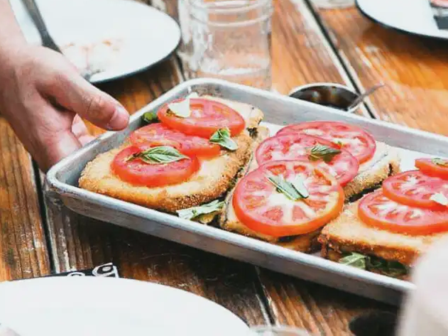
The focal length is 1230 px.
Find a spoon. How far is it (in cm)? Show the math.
Location: (363, 97)
Endpoints: (347, 111), (383, 82)
Size in the image = √((383 - 347)² + (111 - 82)²) = 46 px
Actual size ≈ 3.9 cm
Distance = focal length × actual size / size in the image = 1230 × 3.9 / 46 = 104.3 cm
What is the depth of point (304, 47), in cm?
122.9
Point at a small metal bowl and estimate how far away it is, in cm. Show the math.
Location: (326, 94)
Endpoints: (290, 91), (357, 97)
Size in the image = √((357 - 290)² + (97 - 91)²) = 67 px
Actual size ≈ 5.8 cm
Distance = focal length × actual size / size in the image = 1230 × 5.8 / 67 = 106.5 cm
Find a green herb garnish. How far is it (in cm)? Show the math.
Location: (374, 264)
Endpoints: (340, 258), (407, 271)
Size in the image = √((407 - 340)² + (271 - 258)²) = 68 px
Actual size ≈ 4.5 cm
Distance = focal length × actual size / size in the image = 1230 × 4.5 / 68 = 81.4 cm
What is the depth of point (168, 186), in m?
0.878
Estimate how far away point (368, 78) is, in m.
1.155
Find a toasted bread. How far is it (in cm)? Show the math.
Location: (188, 190)
Endpoints: (82, 187), (250, 153)
Size in the image = √((250 - 82)² + (187 - 153)²) = 171 px
Actual size ≈ 12.4 cm
Distance = focal length × actual size / size in the image = 1230 × 12.4 / 171 = 89.2 cm
